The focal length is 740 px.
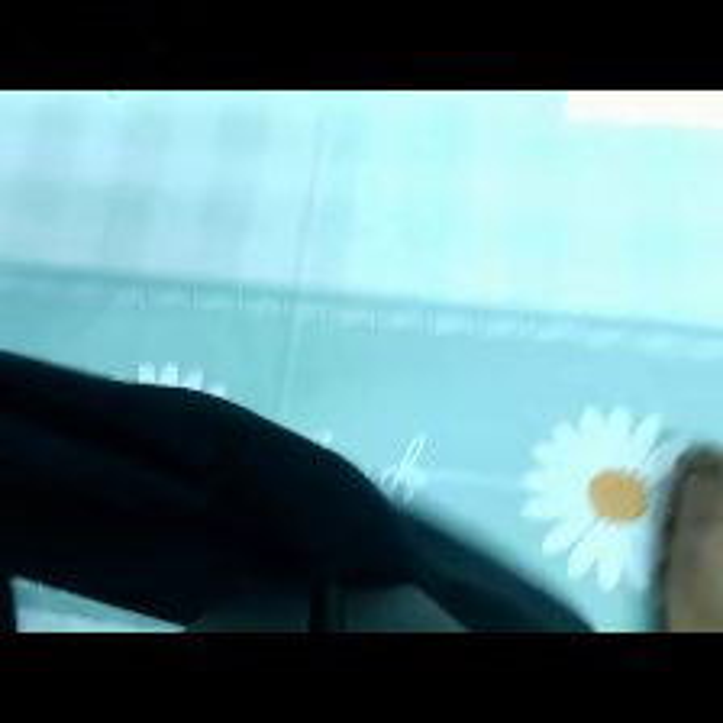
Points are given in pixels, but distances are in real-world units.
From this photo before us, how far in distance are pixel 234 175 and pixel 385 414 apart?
0.746 feet

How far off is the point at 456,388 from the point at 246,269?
183mm

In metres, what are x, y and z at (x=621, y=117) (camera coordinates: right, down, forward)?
(0.230, -0.213, 0.556)

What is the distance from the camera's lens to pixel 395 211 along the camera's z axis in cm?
56.3

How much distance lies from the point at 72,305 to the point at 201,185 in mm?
138

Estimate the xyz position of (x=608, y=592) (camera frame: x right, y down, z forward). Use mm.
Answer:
(191, 124, 482)

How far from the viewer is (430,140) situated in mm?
575

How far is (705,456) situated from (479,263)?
0.201 meters

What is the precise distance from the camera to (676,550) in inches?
18.85

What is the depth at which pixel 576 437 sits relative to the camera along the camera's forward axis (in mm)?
503

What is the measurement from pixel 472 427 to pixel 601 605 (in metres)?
0.141

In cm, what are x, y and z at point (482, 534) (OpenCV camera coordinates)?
(11.4, 9.0, 50.1)

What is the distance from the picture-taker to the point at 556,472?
501mm

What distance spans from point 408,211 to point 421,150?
0.054 m

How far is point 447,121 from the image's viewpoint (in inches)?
22.68

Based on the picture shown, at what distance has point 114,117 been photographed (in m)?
0.605

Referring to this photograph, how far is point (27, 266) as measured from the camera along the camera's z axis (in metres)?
0.585

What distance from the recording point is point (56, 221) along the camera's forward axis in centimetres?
58.9
